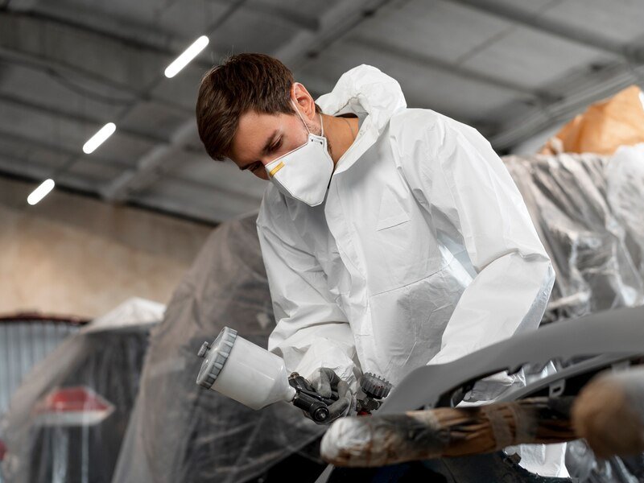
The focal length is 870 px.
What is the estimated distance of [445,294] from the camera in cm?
185

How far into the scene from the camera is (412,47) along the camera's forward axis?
713 cm

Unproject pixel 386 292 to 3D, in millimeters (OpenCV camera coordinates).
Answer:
(140, 111, 1876)

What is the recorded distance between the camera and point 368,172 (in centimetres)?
193

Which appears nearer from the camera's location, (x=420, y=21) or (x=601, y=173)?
(x=601, y=173)

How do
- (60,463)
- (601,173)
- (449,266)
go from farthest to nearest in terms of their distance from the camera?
(60,463) → (601,173) → (449,266)

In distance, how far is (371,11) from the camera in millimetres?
6401

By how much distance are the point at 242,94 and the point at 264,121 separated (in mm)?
74

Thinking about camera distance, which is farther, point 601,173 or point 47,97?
point 47,97

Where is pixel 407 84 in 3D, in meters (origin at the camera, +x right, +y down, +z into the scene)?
(0.78, -1.42, 7.82)

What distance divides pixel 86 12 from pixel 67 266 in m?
4.36

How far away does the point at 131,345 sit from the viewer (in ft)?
17.5

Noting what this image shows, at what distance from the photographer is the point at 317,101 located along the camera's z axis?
224 centimetres

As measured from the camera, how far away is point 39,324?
9786mm

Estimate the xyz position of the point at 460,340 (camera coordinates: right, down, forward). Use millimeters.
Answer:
(236, 168, 1469)

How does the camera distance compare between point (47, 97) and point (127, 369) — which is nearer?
point (127, 369)

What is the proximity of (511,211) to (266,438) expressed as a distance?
1.97 meters

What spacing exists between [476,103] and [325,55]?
1736mm

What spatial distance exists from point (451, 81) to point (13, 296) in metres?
5.68

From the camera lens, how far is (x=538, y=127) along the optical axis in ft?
27.6

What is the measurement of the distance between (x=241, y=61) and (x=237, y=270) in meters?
1.65

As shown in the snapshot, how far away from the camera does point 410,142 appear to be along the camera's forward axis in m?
1.81

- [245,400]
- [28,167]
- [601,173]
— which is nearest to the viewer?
[245,400]
